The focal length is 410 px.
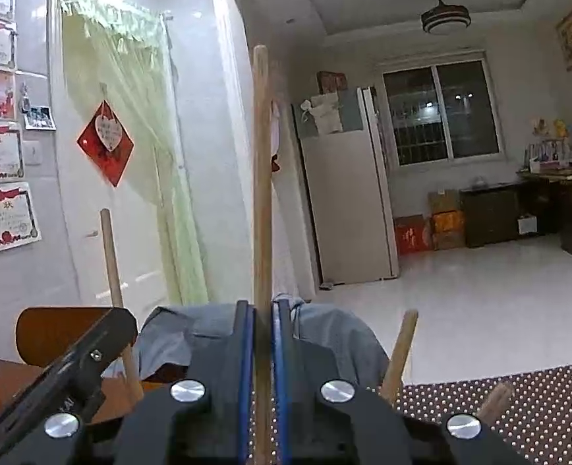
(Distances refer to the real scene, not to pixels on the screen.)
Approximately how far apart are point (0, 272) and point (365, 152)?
9.887 ft

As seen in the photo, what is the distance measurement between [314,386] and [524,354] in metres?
2.126

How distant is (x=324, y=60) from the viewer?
14.571 feet

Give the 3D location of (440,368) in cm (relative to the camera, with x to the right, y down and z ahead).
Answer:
(77.9, 68.2, 187.4)

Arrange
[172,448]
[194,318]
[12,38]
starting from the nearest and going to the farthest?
[172,448]
[194,318]
[12,38]

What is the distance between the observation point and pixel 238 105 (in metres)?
2.206

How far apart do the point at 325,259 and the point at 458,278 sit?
3.982 ft

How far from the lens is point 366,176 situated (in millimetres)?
3504

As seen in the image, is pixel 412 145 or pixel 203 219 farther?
pixel 412 145

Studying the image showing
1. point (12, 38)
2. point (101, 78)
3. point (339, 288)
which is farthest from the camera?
point (339, 288)

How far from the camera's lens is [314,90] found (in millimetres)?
4132

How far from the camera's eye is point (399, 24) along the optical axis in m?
3.991

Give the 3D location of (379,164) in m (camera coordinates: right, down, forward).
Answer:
(0.820, -0.582, 3.468)

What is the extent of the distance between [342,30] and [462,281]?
2.887 metres

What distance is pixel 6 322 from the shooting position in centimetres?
104.2

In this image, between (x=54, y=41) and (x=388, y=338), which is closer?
(x=54, y=41)

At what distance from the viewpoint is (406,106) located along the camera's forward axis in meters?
4.394

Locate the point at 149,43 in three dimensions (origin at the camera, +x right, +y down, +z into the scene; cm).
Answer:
(-73.7, -103.6, 199.0)

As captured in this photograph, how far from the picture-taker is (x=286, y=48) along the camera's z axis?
374.5 centimetres

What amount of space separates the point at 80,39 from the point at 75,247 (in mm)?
899

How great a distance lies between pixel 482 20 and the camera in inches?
148.77

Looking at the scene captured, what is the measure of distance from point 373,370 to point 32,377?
649 mm

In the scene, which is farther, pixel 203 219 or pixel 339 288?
pixel 339 288
